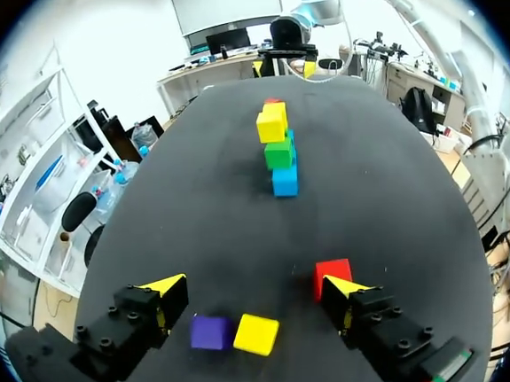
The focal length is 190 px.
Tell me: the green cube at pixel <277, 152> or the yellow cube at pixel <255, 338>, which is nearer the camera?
The yellow cube.
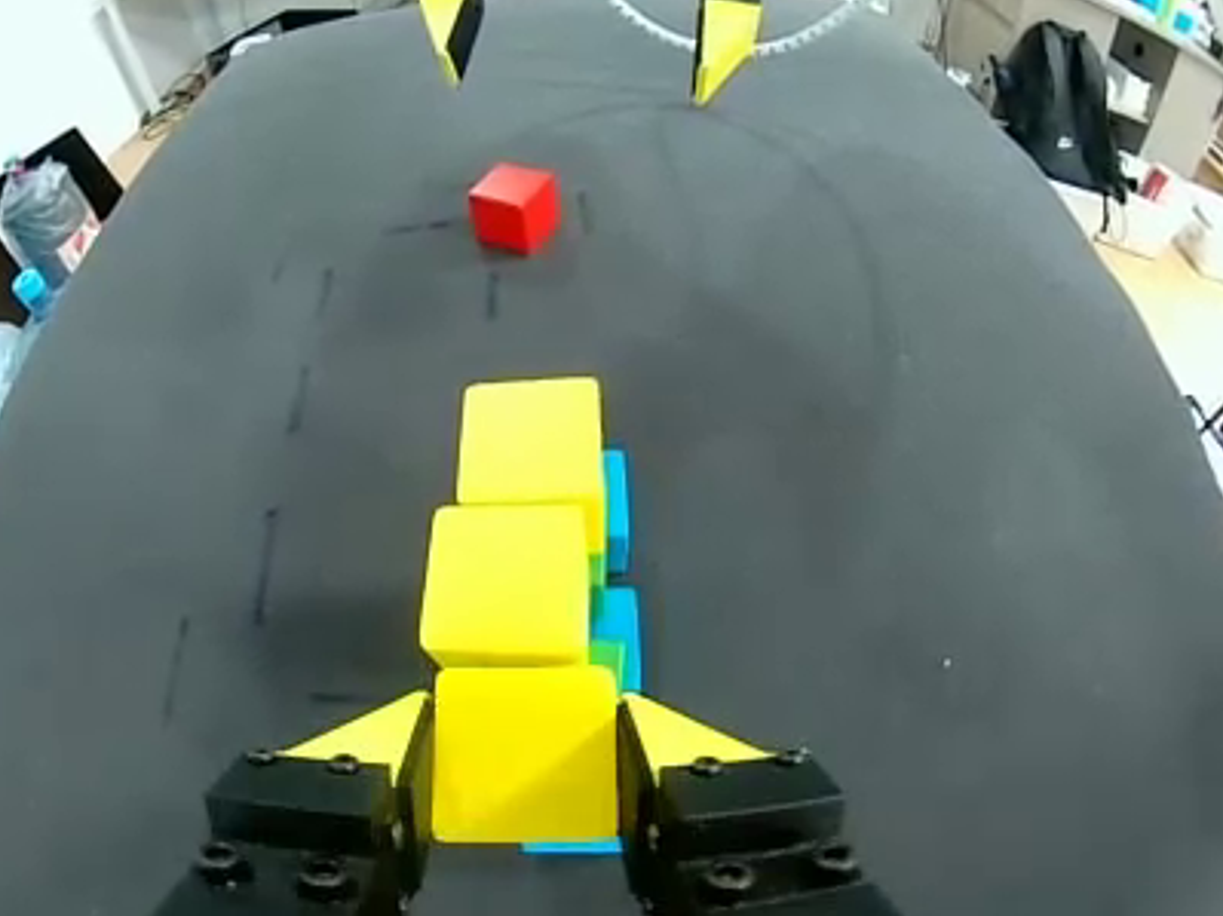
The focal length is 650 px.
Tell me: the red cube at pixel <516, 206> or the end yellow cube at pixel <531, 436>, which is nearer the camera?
The end yellow cube.
